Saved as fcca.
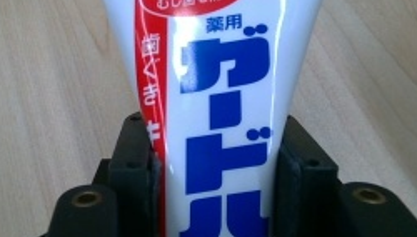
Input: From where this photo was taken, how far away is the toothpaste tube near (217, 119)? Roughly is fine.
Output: ~79 millimetres
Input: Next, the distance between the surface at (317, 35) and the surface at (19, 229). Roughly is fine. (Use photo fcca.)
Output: ~151 millimetres
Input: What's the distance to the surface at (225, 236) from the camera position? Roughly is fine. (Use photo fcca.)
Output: ~85 millimetres
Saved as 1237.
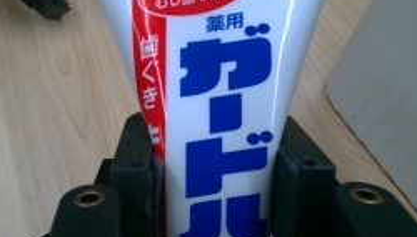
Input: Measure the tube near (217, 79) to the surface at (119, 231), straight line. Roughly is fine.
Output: ~36 millimetres
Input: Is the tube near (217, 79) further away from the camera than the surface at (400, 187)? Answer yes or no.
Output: no
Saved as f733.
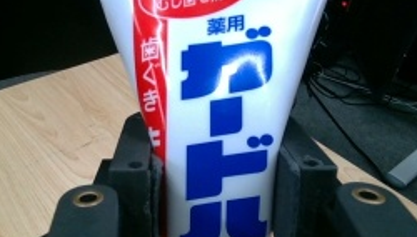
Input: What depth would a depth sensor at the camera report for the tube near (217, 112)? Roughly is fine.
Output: ~79 millimetres
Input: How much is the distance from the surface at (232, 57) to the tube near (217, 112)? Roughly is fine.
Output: ~12 millimetres
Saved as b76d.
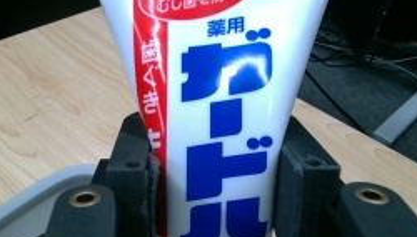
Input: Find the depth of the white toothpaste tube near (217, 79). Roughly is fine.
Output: ~76 millimetres
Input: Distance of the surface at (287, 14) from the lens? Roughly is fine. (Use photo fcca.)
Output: ~76 millimetres
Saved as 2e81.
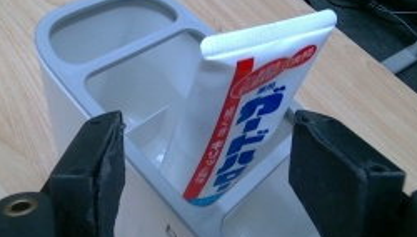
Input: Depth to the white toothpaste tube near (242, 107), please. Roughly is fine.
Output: ~137 millimetres
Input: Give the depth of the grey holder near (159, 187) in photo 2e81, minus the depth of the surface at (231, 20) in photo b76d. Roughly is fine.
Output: 53 millimetres
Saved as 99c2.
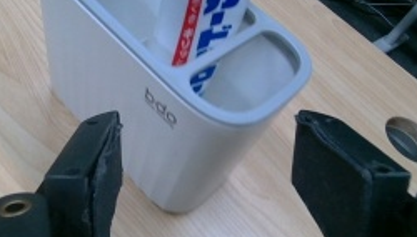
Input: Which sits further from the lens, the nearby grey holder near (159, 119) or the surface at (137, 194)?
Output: the surface at (137, 194)
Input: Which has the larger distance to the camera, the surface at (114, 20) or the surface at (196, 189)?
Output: the surface at (196, 189)
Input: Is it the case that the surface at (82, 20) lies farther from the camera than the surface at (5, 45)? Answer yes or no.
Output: no
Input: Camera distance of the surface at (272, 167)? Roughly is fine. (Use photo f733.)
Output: ~85 millimetres
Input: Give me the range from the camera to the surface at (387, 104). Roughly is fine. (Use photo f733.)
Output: ~1797 millimetres
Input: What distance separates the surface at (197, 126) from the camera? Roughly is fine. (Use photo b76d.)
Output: ~79 millimetres
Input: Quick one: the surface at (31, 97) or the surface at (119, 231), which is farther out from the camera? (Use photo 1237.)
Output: the surface at (31, 97)
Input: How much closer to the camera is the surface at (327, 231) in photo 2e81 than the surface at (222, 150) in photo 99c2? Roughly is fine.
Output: 81 millimetres
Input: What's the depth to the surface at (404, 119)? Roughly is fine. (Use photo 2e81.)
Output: ~354 millimetres
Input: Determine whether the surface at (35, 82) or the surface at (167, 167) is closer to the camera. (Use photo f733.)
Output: the surface at (167, 167)
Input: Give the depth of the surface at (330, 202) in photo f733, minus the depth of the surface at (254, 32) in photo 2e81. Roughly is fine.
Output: -43 millimetres
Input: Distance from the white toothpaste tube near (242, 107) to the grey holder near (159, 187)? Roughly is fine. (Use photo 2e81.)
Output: ~43 millimetres
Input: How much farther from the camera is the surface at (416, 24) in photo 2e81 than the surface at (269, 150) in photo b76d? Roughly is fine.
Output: 1658 millimetres
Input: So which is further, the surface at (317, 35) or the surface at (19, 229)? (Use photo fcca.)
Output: the surface at (317, 35)
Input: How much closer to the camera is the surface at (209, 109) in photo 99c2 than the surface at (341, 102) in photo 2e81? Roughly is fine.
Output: 199 millimetres
